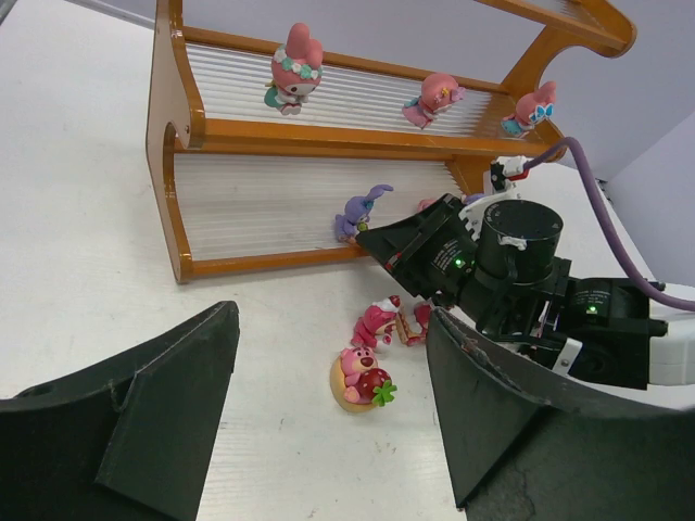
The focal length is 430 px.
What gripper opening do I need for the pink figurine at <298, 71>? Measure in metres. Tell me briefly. Just about 0.041 metres.
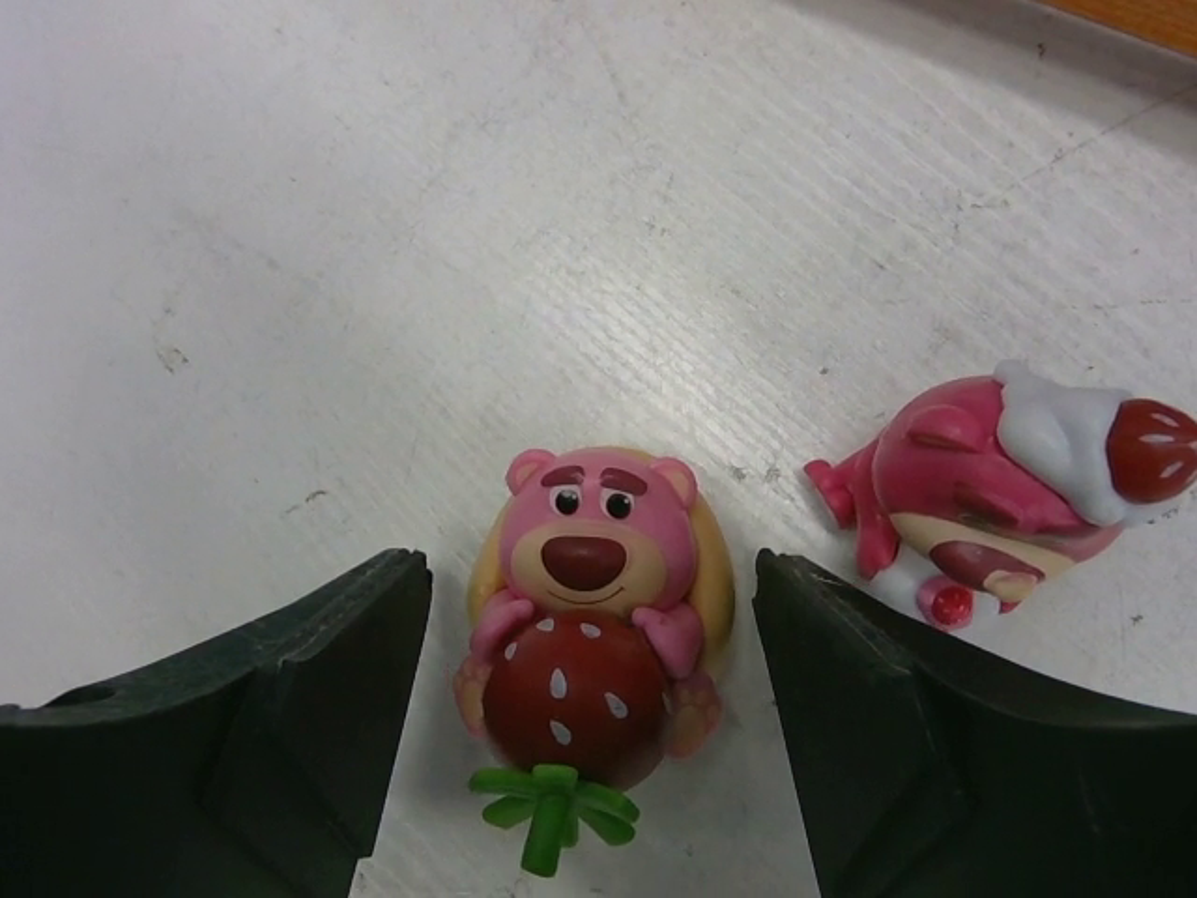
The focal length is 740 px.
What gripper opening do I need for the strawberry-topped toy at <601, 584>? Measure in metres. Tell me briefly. Just about 0.042 metres.
